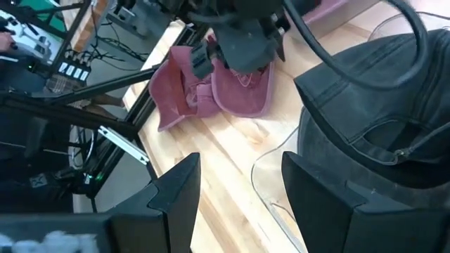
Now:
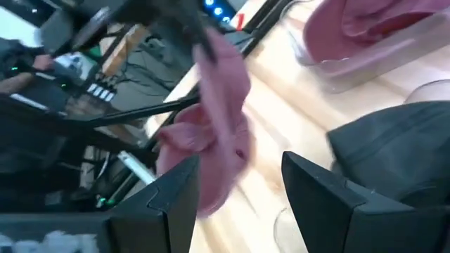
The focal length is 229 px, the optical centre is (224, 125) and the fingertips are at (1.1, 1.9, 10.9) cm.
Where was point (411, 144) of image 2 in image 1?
[373, 81]
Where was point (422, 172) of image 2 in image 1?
[384, 107]
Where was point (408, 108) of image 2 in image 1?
[369, 46]
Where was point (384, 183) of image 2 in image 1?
[350, 121]
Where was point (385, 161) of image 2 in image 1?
[350, 99]
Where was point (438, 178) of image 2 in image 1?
[398, 110]
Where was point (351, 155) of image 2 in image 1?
[318, 97]
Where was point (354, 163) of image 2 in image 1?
[321, 104]
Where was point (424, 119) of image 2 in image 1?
[383, 56]
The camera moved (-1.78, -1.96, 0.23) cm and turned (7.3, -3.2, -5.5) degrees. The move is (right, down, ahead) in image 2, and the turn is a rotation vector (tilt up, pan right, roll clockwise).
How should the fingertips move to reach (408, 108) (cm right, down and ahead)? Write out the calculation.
Same point in image 1: (369, 46)
Lens distortion: small
Without the rotation = (369, 46) rotated by (-7.3, 3.2, 5.5) degrees = (388, 90)
Shift in x = 388 − 408 = -20 px
Pixels from centre = 388 − 224 = 164 px
Depth = (focal length × move right − pixels from centre × move ahead) / shift = (229 × (-1.78) − 164 × 0.23) / (-20) = (-407.62 − 37.72) / (-20) = -445.34 / (-20) = 22.3 cm
Right of the camera ≈ 18.2 cm
Down from the camera ≈ -1.7 cm
Offset = (right, down, depth) − fingertips = (18.2, -1.7, 22.3) − (1.1, 1.9, 10.9) = (17.1, -3.6, 11.4) cm
If I closed now, would that point be between the fingertips? no
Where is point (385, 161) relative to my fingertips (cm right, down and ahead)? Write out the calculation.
Same point in image 1: (350, 99)
Lens distortion: small
Without the rotation = (350, 99) rotated by (-7.3, 3.2, 5.5) degrees = (367, 141)
Shift in y = 141 − 161 = -20 px
Pixels from centre = 141 − 125 = 16 px
Depth = (focal length × move down − pixels from centre × move ahead) / shift = (229 × (-1.96) − 16 × 0.23) / (-20) = (-448.84 − 3.68) / (-20) = -452.52 / (-20) = 22.6 cm
Right of the camera ≈ 16.2 cm
Down from the camera ≈ 3.6 cm
Offset = (right, down, depth) − fingertips = (16.2, 3.6, 22.6) − (1.1, 1.9, 10.9) = (15.1, 1.7, 11.7) cm
If I closed now, would that point be between the fingertips? no
